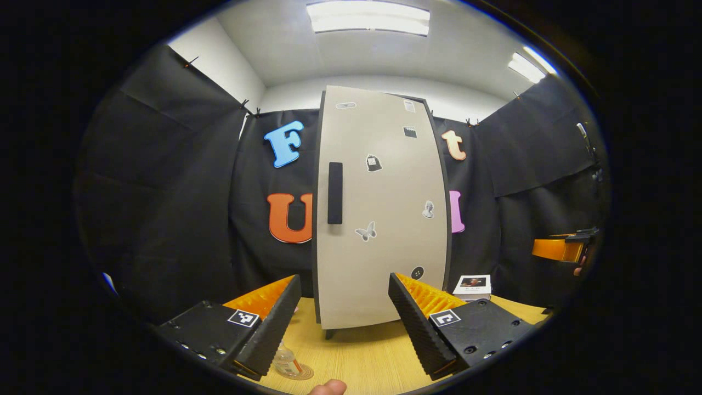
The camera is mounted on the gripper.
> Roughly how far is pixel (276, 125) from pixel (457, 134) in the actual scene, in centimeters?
around 127.2 centimeters
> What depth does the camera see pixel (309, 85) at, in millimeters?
around 1510 millimeters
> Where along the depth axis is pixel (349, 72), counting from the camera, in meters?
around 1.503 meters
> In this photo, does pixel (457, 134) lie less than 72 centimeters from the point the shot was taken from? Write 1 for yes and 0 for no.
0
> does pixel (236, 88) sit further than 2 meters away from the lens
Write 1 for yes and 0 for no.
0
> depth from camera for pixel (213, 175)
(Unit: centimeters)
around 71.1 centimeters
